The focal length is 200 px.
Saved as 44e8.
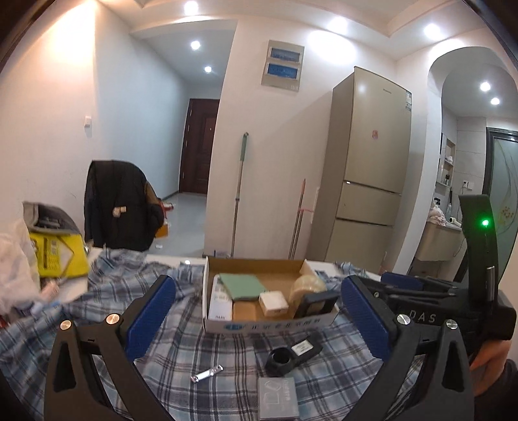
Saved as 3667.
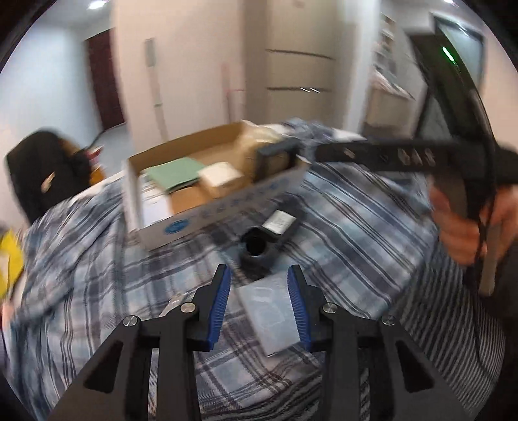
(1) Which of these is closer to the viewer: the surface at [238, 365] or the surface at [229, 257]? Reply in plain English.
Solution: Going with the surface at [238, 365].
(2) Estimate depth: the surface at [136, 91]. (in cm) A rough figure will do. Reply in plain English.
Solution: Around 100 centimetres.
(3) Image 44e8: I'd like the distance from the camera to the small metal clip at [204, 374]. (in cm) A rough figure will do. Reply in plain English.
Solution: Somewhere near 20 centimetres.
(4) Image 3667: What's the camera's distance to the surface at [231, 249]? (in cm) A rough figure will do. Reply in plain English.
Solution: 21 centimetres from the camera.
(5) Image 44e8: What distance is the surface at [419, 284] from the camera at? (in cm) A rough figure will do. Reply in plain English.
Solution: Around 16 centimetres.
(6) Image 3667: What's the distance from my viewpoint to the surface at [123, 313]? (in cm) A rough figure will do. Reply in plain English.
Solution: The camera is 15 centimetres from the surface at [123, 313].
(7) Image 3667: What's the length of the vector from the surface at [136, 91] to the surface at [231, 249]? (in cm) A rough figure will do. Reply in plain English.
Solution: That's roughly 149 centimetres.
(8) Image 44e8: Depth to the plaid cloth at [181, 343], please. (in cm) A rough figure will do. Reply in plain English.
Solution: I'd say 24 centimetres.
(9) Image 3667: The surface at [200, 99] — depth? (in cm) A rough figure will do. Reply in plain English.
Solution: That's 127 centimetres.
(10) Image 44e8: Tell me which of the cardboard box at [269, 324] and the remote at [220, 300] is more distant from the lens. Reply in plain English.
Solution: The remote is farther.
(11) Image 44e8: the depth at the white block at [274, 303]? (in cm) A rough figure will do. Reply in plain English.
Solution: Looks like 35 centimetres.
